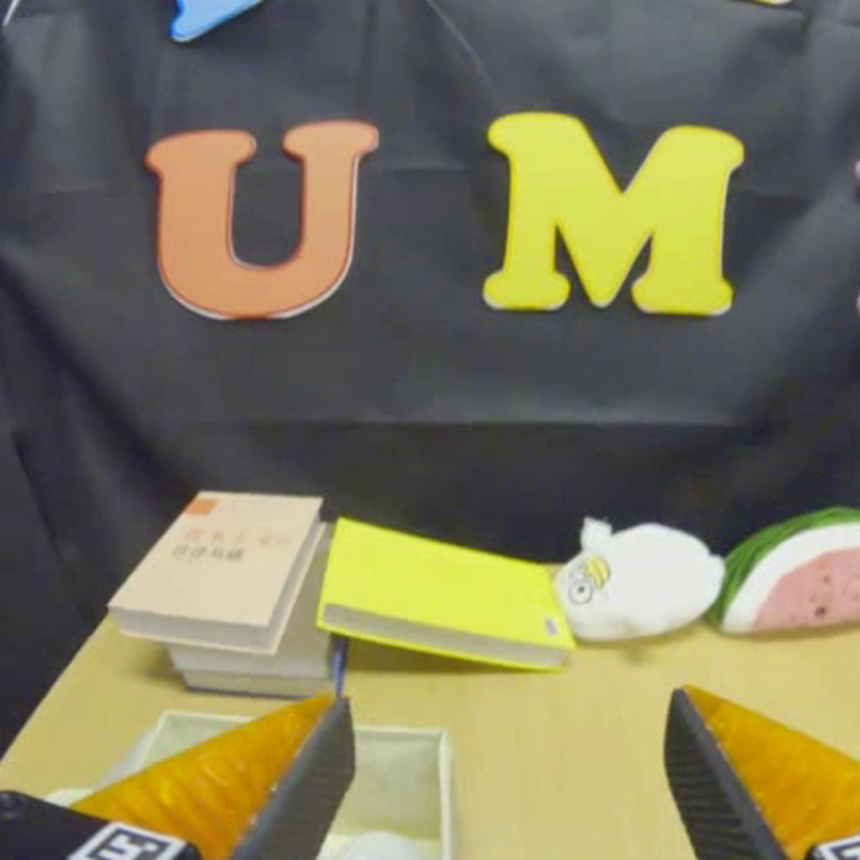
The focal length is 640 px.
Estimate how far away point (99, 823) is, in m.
0.065
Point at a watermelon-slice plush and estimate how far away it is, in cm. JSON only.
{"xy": [823, 571], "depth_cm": 66.6}
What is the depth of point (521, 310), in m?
0.827
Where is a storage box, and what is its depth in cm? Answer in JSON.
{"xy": [401, 758], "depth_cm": 34.4}
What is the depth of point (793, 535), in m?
0.681
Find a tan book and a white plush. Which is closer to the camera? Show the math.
Tan book: pixel (210, 590), depth ≈ 51.4 cm
White plush: pixel (638, 584), depth ≈ 64.6 cm
Compare the depths: 51.4 < 64.6
Answer: tan book
